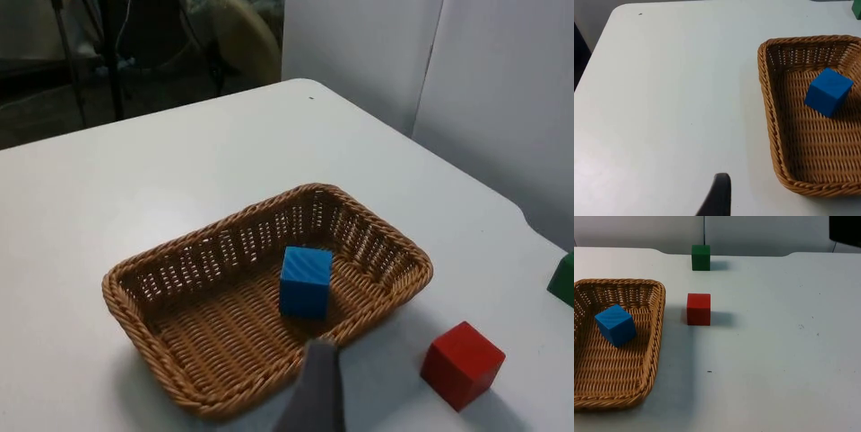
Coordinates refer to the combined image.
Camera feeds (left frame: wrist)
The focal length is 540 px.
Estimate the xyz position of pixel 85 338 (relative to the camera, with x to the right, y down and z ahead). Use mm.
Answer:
(-197, 104, 542)

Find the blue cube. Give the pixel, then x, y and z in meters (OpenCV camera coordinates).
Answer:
(306, 281), at (0.020, 0.048, 0.532)

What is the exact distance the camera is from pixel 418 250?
1.888 feet

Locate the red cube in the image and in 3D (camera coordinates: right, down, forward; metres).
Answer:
(462,364), at (0.156, 0.117, 0.488)

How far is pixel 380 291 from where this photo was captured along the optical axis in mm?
602

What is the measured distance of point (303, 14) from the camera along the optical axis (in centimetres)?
109.9

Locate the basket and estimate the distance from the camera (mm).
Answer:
(115,292), 503 mm

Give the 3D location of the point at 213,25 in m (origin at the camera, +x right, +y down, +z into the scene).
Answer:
(-0.272, -0.767, 2.053)

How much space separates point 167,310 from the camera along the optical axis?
0.564 m

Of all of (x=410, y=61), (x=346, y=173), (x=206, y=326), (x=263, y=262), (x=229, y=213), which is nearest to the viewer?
(x=206, y=326)

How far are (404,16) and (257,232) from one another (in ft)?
1.597

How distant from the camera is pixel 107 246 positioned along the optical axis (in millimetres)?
645

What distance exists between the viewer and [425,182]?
80.0 centimetres

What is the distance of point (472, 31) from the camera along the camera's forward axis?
787mm

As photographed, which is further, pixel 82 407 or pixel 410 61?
pixel 410 61

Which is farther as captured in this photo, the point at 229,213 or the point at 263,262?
the point at 229,213

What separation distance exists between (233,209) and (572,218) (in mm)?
462

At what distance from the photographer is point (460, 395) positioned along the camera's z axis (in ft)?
1.623

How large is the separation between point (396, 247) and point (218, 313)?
20.1 centimetres

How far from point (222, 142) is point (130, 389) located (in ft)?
1.462
